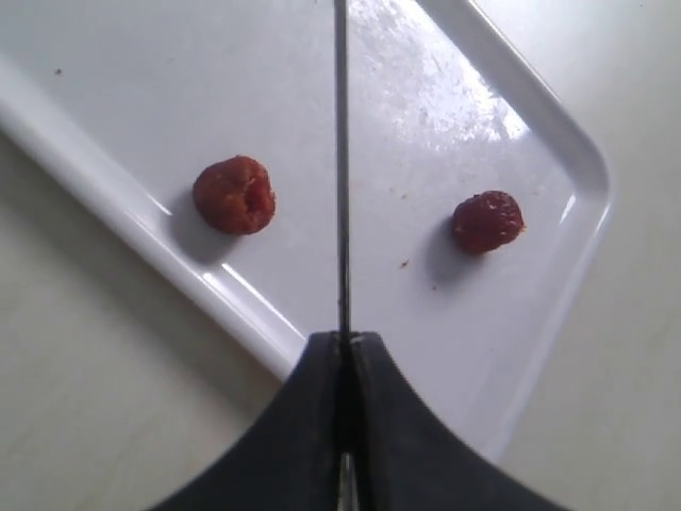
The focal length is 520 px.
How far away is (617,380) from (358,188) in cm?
14.8

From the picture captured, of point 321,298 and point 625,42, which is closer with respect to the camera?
point 321,298

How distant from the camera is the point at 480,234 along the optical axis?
208 millimetres

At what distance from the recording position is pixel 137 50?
0.178m

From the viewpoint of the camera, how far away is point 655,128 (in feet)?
0.999

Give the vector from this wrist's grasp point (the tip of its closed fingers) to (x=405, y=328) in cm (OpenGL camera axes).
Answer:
(2.3, -0.4, -7.6)

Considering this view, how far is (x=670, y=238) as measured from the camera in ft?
0.929

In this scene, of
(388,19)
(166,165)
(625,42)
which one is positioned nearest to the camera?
(166,165)

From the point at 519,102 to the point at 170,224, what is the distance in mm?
178

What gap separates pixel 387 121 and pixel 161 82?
90 millimetres

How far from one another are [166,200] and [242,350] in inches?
2.12

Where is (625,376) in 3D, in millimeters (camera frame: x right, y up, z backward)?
(130, -66, -240)

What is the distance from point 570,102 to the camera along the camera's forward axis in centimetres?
27.6

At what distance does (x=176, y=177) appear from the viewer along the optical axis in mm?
172

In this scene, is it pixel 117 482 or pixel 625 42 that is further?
pixel 625 42

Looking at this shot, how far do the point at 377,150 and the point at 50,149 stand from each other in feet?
0.379

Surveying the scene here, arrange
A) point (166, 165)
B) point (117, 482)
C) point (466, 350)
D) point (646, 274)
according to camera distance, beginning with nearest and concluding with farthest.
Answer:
point (117, 482) < point (166, 165) < point (466, 350) < point (646, 274)

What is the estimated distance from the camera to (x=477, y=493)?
61 mm

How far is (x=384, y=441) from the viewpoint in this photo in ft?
0.243

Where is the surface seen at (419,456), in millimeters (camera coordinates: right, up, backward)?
(11, -30, -70)

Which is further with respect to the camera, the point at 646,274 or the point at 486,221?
the point at 646,274

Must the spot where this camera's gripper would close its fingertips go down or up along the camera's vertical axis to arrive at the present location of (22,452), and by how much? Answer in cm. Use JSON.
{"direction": "down", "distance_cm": 2.5}

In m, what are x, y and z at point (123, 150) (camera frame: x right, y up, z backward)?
(-0.068, 0.026, -0.167)

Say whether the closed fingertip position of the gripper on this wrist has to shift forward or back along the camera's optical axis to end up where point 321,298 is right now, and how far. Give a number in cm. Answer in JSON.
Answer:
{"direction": "forward", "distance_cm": 6.4}

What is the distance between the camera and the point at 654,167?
29.4 cm

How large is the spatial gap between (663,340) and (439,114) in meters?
0.157

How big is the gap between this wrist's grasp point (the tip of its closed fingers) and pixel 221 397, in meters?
0.059
